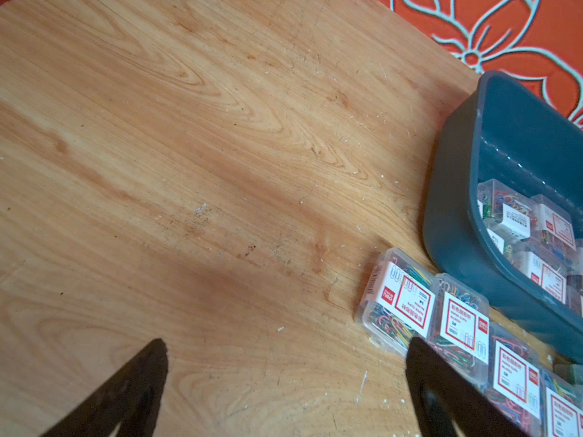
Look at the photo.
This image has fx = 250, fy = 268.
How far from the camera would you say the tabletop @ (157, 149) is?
roughly 198 millimeters
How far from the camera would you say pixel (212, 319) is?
roughly 173 millimeters
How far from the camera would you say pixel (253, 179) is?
roughly 218 millimeters
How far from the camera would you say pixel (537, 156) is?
roughly 339 millimeters
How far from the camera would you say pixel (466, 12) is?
roughly 399 millimeters
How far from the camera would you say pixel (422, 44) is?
roughly 399 millimeters
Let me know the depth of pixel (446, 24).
roughly 419 millimeters
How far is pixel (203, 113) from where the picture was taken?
roughly 223 millimeters
